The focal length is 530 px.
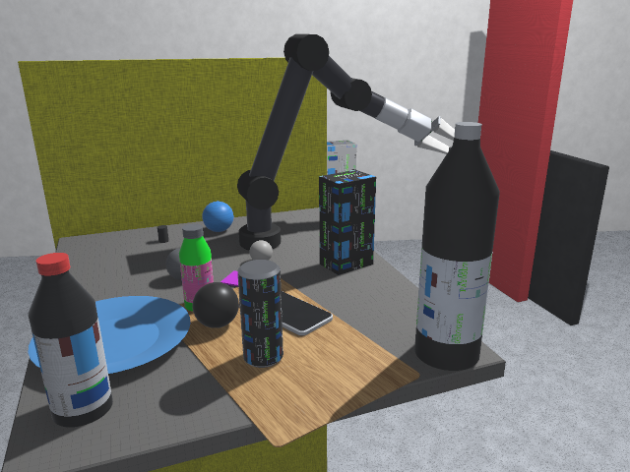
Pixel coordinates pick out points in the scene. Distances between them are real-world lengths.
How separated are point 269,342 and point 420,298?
20.3 cm

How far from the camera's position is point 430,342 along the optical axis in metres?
0.68

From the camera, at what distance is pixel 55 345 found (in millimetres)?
560

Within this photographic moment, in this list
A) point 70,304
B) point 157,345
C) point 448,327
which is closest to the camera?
point 70,304

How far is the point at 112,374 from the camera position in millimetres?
689

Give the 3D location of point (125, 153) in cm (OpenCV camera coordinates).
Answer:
(-39.7, -17.2, 112.8)

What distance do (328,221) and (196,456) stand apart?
18.63 inches

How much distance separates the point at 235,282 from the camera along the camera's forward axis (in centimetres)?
92.1

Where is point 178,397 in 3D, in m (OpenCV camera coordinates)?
(-0.163, 0.194, 0.642)

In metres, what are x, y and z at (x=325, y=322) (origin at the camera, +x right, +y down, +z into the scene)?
(0.016, 0.128, 0.788)

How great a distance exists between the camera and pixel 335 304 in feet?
2.80

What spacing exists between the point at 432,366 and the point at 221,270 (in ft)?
1.47

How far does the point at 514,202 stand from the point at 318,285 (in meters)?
2.10

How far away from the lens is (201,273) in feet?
2.67

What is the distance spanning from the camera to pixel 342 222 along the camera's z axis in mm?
922

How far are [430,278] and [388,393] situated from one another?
0.15 meters

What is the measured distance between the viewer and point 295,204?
4.255 feet

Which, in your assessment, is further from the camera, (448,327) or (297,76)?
(297,76)

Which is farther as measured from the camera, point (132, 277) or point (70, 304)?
point (132, 277)

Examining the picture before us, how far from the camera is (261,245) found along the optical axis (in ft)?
3.24

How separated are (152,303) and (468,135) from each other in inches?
20.98

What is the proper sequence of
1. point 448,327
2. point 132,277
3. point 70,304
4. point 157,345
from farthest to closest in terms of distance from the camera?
point 132,277 → point 157,345 → point 448,327 → point 70,304

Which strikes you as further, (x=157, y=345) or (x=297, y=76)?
(x=297, y=76)
